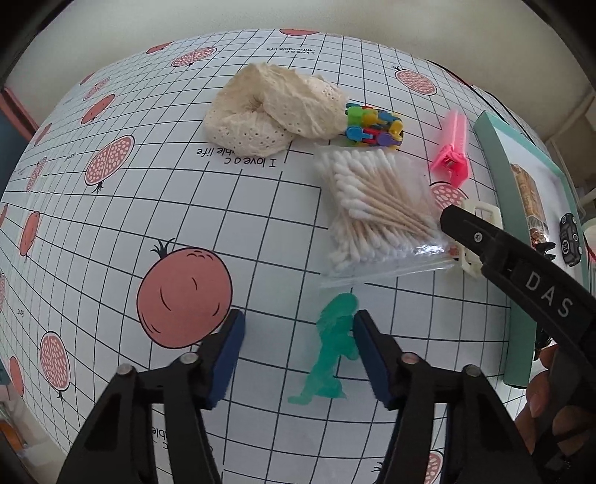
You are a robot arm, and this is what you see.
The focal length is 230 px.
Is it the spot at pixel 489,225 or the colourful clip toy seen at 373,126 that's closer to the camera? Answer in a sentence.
Of the colourful clip toy seen at 373,126 and the spot at pixel 489,225, the one nearer the lens is the spot at pixel 489,225.
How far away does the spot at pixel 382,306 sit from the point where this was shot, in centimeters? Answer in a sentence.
Looking through the camera, the spot at pixel 382,306 is about 13.0 cm away.
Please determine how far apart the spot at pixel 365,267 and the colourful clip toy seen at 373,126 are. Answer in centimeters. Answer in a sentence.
The spot at pixel 365,267 and the colourful clip toy seen at 373,126 sit about 9.6 cm from each other.
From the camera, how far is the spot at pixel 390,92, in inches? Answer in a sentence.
Relative to the camera, the spot at pixel 390,92 sits at a depth of 7.6 in.
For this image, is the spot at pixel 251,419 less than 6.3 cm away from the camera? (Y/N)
N.
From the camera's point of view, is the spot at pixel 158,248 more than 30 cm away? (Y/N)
N.
